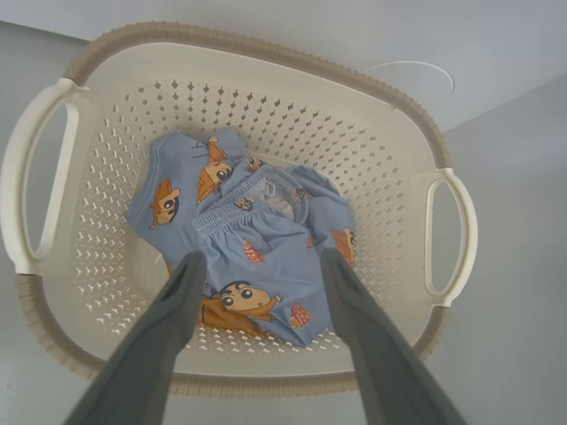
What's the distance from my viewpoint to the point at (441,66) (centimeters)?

24.8

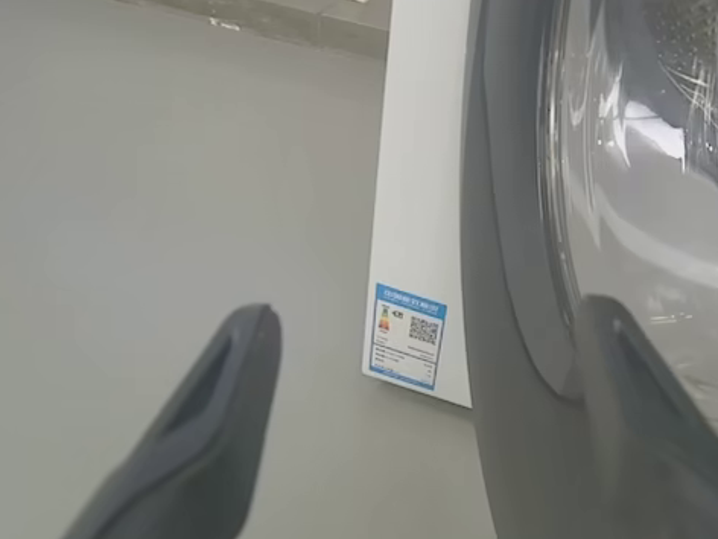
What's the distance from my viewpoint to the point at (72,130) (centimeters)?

106.1

